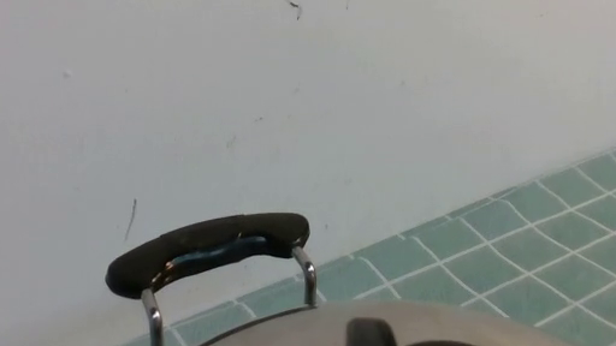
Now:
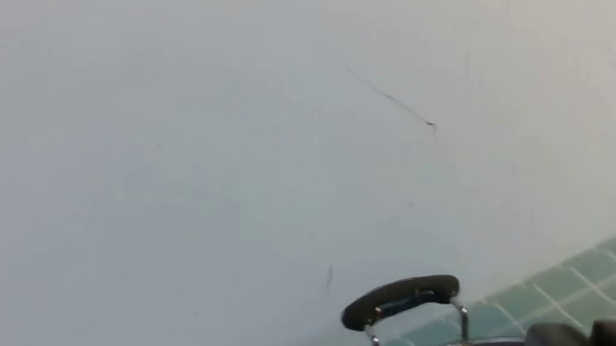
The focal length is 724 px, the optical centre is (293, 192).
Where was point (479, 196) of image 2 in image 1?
[355, 116]
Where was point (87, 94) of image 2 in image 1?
out of view
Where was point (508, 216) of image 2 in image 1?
[390, 147]
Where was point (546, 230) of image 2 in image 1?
[436, 169]
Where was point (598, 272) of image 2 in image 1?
[492, 225]
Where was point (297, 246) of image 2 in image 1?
[79, 165]
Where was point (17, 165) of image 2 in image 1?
out of view
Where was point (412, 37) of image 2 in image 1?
out of view
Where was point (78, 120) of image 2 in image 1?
out of view
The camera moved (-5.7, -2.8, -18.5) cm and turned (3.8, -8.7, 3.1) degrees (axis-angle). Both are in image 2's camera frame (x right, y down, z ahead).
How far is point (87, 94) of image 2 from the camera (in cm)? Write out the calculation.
In image 1: out of view, so can't triangulate
Depth by eye ~ 45.3 cm
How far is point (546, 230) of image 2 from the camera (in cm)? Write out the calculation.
In image 1: (436, 169)
Lens distortion: small
With the camera's turn undone = (436, 169) rotated by (-3.8, 8.7, -3.1) degrees = (554, 206)
Disparity in y = 206 - 230 = -24 px
Pixels from centre = 206 - 192 = 14 px
Depth = (focal length * move down - pixels from centre * move ahead) / disparity = (724 * (-2.8) - 14 * (-18.5)) / (-24) = (-2027.2 - (-259)) / (-24) = -1768.2 / (-24) = 73.7 cm
